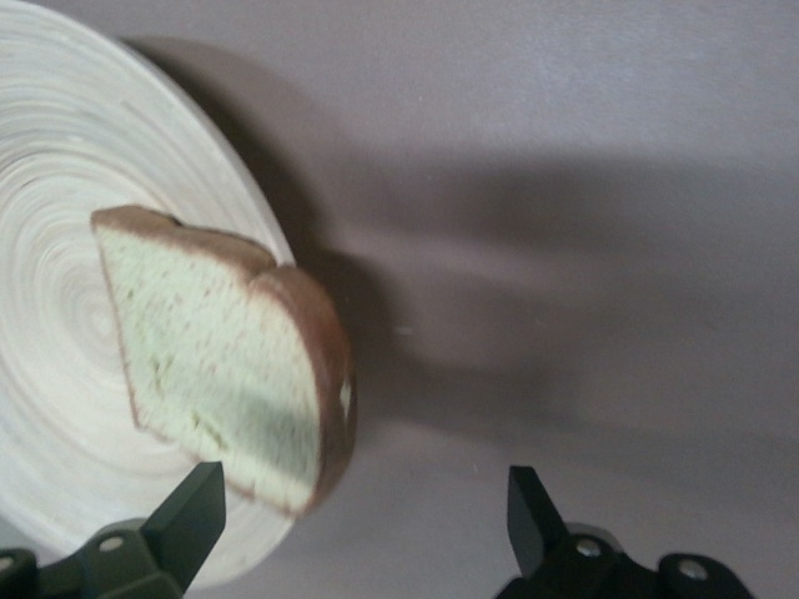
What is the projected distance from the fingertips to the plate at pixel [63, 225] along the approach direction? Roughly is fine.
Estimated 0.10 m.

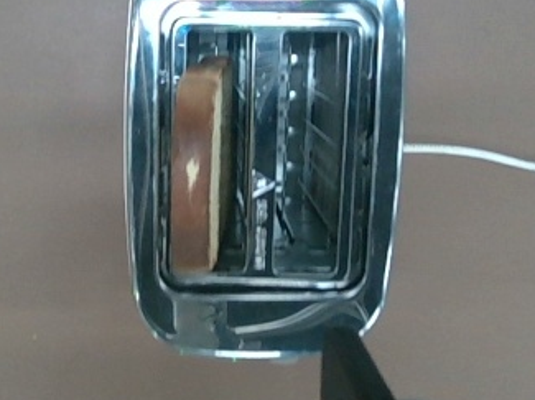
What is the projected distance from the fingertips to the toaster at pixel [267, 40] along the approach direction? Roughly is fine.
Estimated 0.19 m.

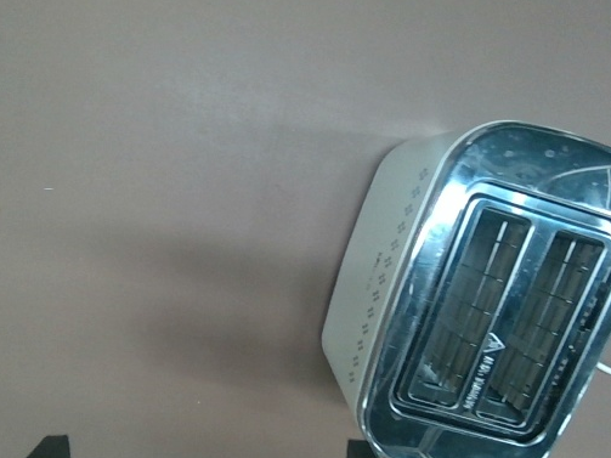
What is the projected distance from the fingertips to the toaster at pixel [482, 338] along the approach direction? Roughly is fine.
Estimated 0.16 m.

